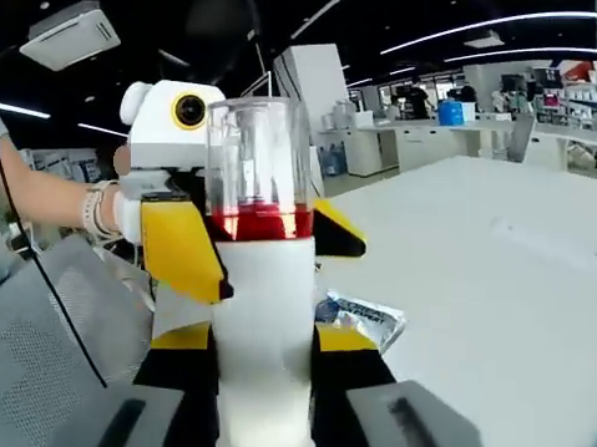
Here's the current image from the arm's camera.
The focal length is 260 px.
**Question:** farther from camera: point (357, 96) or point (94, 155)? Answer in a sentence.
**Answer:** In this photo, of point (357, 96) and point (94, 155), the more distant one is point (357, 96).

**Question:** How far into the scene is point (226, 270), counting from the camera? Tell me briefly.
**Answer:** The camera's distance to point (226, 270) comes out to 3.4 inches.

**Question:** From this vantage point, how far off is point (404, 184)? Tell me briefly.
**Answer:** The camera is separated from point (404, 184) by 28.8 inches.

